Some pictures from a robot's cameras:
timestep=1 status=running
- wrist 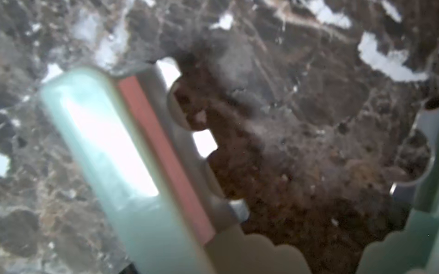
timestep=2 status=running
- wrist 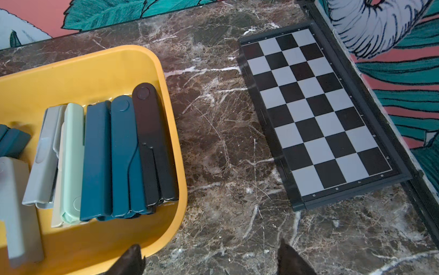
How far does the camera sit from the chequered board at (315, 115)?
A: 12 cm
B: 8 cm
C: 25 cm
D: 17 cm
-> C: 25 cm
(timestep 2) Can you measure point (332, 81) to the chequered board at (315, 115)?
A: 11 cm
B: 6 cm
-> B: 6 cm
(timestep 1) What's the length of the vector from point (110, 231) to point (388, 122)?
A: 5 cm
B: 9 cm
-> B: 9 cm
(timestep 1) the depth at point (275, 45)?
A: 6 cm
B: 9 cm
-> B: 9 cm
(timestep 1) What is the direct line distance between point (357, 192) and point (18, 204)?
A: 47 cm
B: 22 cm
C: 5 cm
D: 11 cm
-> D: 11 cm
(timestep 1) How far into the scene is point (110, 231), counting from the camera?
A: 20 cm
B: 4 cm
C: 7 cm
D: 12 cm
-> D: 12 cm
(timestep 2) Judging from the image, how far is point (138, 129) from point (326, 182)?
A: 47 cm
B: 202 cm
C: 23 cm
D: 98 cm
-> C: 23 cm
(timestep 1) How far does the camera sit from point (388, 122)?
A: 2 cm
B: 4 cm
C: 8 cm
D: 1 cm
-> C: 8 cm
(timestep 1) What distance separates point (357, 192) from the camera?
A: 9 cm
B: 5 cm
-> A: 9 cm
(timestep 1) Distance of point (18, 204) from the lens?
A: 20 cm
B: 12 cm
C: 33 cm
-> B: 12 cm
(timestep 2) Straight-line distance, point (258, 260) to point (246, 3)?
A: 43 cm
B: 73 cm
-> A: 43 cm
